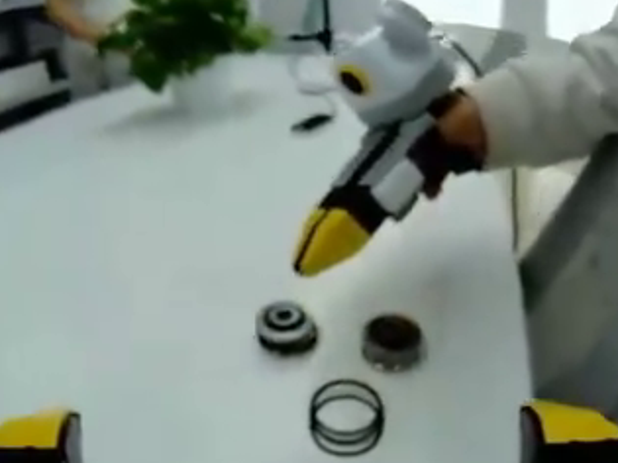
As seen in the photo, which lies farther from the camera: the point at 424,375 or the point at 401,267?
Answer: the point at 401,267
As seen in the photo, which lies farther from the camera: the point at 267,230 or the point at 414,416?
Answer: the point at 267,230
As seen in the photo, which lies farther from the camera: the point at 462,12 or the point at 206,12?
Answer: the point at 462,12
